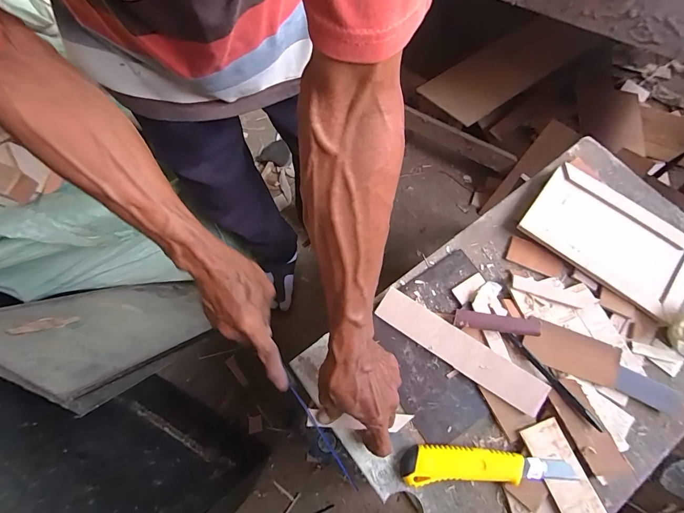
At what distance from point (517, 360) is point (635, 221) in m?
0.266

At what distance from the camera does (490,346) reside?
43.3cm

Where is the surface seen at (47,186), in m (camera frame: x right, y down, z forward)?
(-0.526, -0.125, 0.630)

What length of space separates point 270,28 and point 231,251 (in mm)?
263

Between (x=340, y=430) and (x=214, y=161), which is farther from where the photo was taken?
(x=214, y=161)

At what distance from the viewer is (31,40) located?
27.7cm

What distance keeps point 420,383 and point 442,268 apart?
15.3 centimetres

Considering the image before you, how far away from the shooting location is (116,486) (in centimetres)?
43.8

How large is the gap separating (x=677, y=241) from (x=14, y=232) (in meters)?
0.965

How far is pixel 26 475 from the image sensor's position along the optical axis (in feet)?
1.242

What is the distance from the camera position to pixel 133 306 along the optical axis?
78.7cm

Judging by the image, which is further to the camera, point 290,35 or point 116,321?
point 116,321

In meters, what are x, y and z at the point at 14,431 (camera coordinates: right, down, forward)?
(-0.401, 0.215, 0.433)

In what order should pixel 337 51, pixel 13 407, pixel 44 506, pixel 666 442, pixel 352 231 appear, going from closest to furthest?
pixel 337 51 → pixel 352 231 → pixel 44 506 → pixel 666 442 → pixel 13 407

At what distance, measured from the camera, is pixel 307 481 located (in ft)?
2.889

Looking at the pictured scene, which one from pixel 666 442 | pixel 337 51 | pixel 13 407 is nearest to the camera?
pixel 337 51

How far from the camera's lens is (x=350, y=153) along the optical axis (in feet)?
0.821

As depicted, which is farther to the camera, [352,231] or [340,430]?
[340,430]

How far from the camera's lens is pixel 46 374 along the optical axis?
494mm

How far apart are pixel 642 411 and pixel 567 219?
0.247m

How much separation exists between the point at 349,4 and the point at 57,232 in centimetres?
63.4

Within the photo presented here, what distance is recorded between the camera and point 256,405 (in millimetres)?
938

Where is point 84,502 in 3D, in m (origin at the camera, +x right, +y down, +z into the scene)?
(-0.283, 0.271, 0.389)
